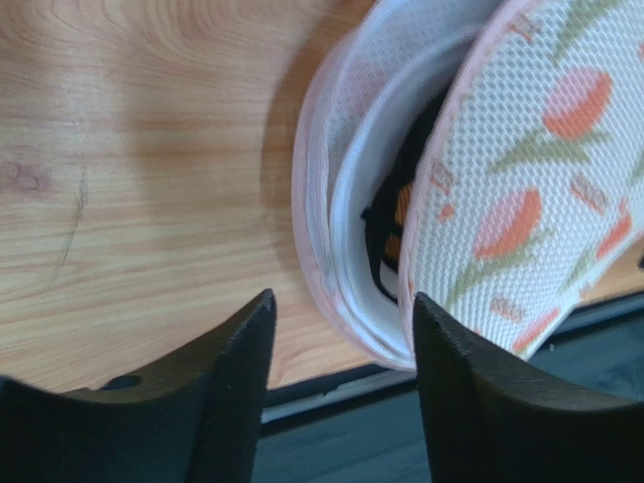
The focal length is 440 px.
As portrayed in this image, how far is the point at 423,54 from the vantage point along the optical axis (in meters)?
0.16

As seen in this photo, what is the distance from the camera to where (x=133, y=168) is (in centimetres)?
15.9

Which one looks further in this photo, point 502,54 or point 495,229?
point 495,229

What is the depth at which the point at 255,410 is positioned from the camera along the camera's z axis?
0.395ft

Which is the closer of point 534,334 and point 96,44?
point 96,44

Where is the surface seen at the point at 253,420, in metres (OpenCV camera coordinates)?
(-0.018, 0.049, 0.119)

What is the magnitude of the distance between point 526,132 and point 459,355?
10.0 cm

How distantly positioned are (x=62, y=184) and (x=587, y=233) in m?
0.21

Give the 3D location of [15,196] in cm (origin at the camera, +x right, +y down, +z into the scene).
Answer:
(-10.3, -1.5, 15.1)

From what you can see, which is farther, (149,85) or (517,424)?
(149,85)

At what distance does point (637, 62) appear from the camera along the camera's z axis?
0.16 meters

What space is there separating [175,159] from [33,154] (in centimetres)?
4.4

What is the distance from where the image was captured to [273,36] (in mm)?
158

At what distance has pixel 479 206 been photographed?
0.16 m

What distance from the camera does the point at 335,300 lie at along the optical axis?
183 millimetres

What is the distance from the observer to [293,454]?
0.24 meters

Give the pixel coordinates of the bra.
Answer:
[397, 213]

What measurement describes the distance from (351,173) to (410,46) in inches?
2.00
